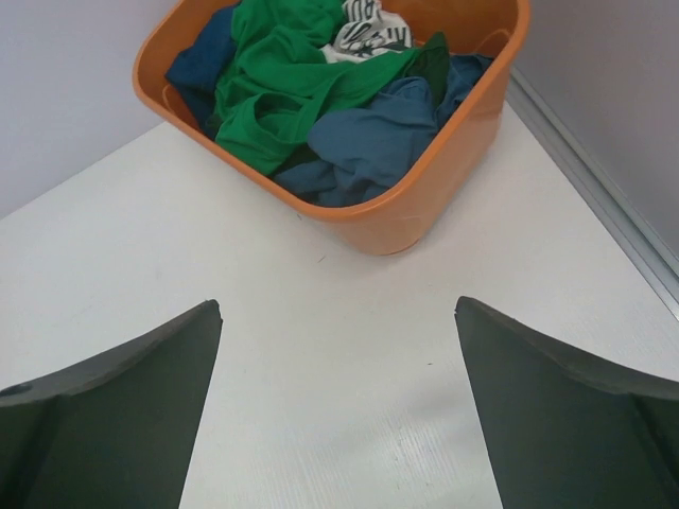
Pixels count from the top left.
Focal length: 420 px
Input: Tell me how far into the scene the spot at (347, 152) sits, measured from the camera. [metres]
Output: 0.348 metres
Input: please estimate depth for the spot at (402, 64)
[metres]
Output: 0.384 metres
Input: quick q: the spot at (576, 56) under 0.65 metres from the cam?
Output: yes
Input: How far is it from the spot at (2, 192) over to the spot at (347, 152)? [metres]
Output: 0.650 metres
